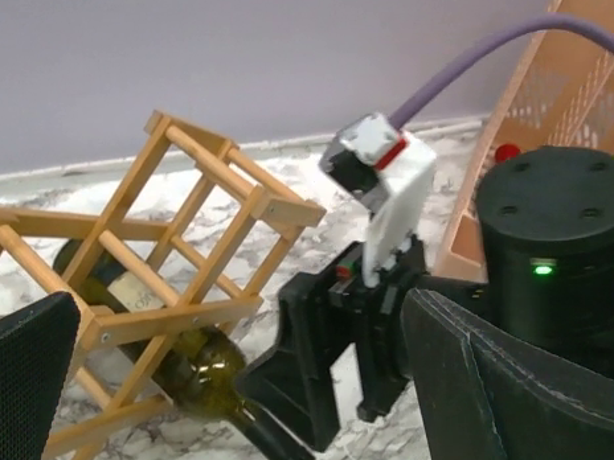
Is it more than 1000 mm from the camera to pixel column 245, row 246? no
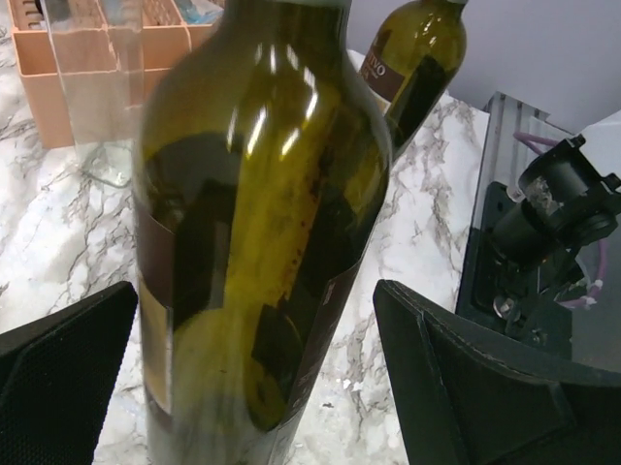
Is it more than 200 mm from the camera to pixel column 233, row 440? no
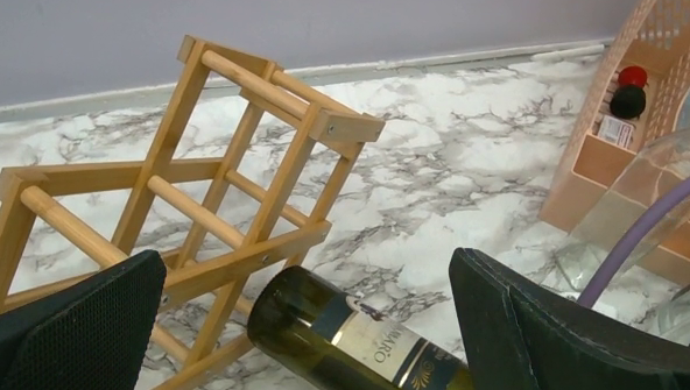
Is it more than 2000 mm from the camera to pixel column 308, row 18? no
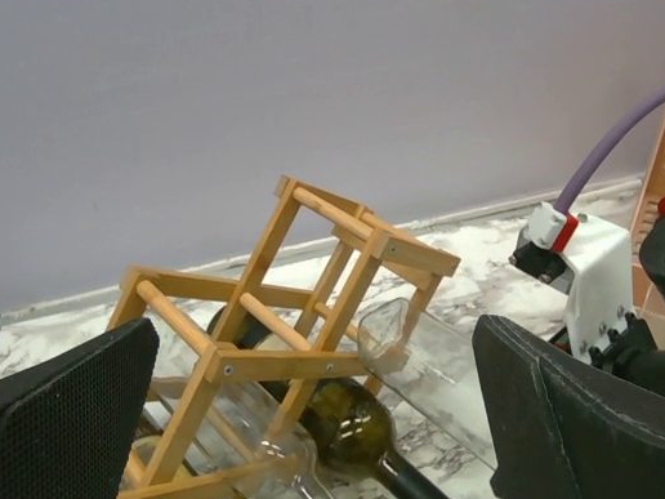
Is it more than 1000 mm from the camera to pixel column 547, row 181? no
